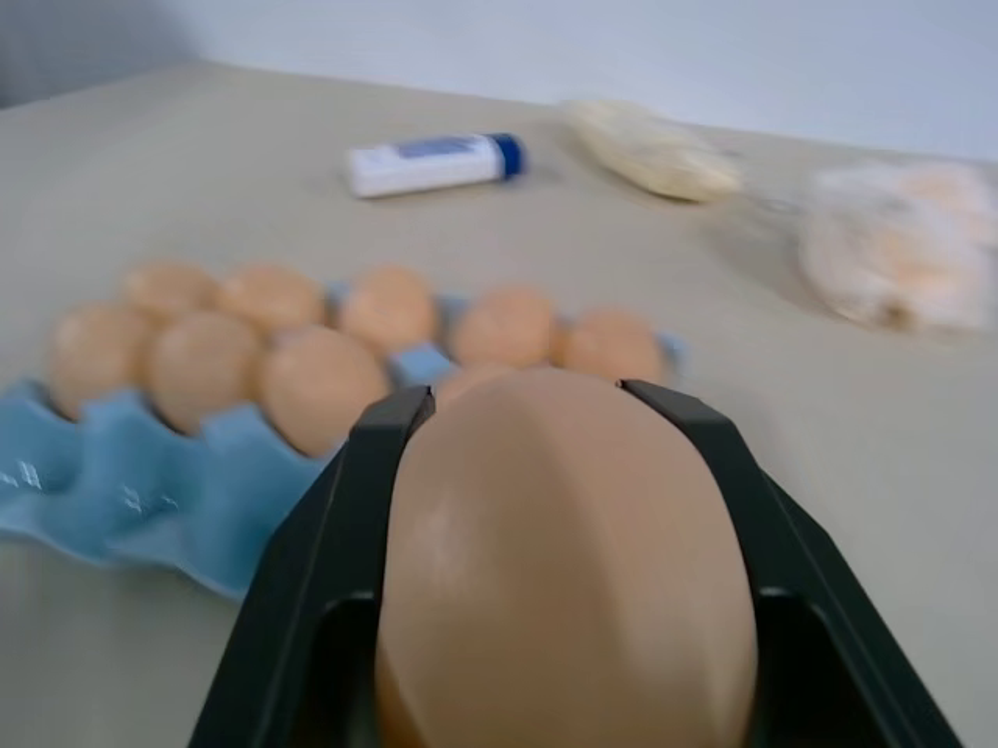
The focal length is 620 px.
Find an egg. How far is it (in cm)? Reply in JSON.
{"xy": [320, 377], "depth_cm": 20.9}
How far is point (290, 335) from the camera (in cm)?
21.9
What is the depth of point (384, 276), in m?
0.257
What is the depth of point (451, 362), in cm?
23.3
